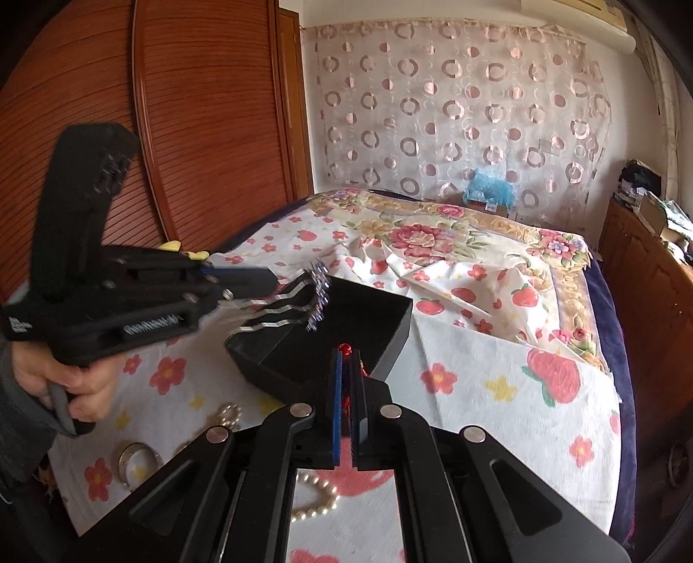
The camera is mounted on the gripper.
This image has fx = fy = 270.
deeper of the strawberry-print cloth near (497, 389) and the comb near (299, 303):
The comb
the spot at pixel (225, 202) rearward offset from the spot at pixel (183, 312):
89.4 cm
the spot at pixel (145, 208) camera distance:
70.6 cm
farther item, the spot at pixel (318, 236) vs the spot at pixel (377, 282):
The spot at pixel (318, 236)
